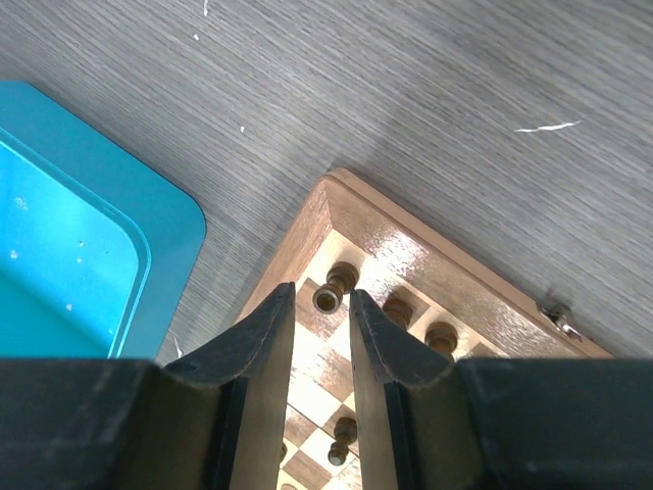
In camera coordinates, point [57, 287] has a depth of 33.9 centimetres.
Along the camera's viewing axis, point [339, 103] is 21.0 centimetres out.
Seen from the camera, point [328, 405] lies at a depth of 25.0 centimetres.
